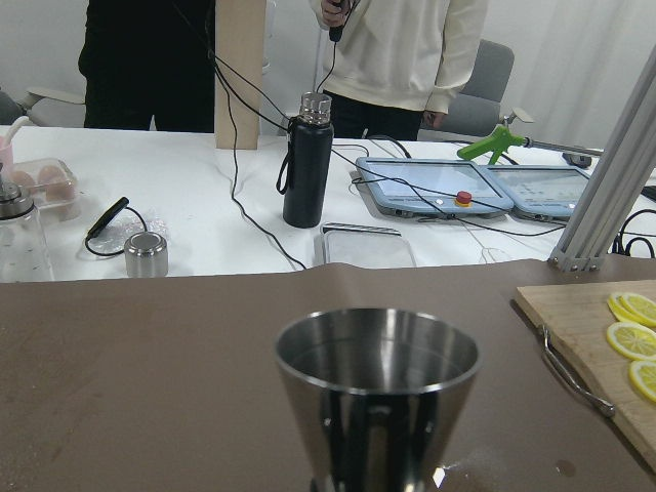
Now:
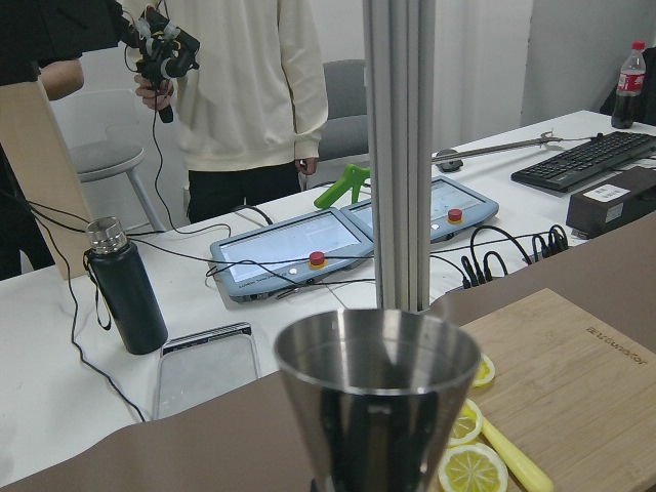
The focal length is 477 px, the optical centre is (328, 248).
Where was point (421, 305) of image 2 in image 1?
[601, 250]
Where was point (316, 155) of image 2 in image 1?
[445, 111]
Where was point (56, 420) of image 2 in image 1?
[227, 254]
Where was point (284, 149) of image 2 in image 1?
[421, 96]
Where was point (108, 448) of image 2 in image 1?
[323, 274]
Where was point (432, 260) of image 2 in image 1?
hidden
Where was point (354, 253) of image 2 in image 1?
[496, 204]
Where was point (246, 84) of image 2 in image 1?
[412, 25]
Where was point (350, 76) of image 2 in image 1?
[479, 54]
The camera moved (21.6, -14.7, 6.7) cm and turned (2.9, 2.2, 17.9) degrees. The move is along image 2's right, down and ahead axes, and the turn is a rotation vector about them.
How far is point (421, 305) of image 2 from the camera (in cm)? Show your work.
Same point in image 1: (601, 250)
Lens distortion: small
Corrected for the turn = (601, 250) rotated by (-2.9, -2.2, -17.9) degrees = (568, 194)
Disparity in x = 568 − 421 = 147 px
Pixels from centre = 568 − 328 = 240 px
Depth = (focal length × move right − pixels from centre × move ahead) ÷ disparity = (477 × 21.6 − 240 × 6.7) ÷ 147 = (10303.2 − 1608) ÷ 147 = 8695.2 ÷ 147 = 59.2 cm
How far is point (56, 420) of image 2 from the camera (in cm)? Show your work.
Same point in image 1: (227, 254)
Lens distortion: small
Corrected for the turn = (227, 254) rotated by (-2.9, -2.2, -17.9) degrees = (218, 312)
Disparity in x = 218 − 56 = 162 px
Pixels from centre = 218 − 328 = -110 px
Depth = (focal length × move right − pixels from centre × move ahead) ÷ disparity = (477 × 21.6 − (-110) × 6.7) ÷ 162 = (10303.2 − (-737)) ÷ 162 = 11040.2 ÷ 162 = 68.1 cm
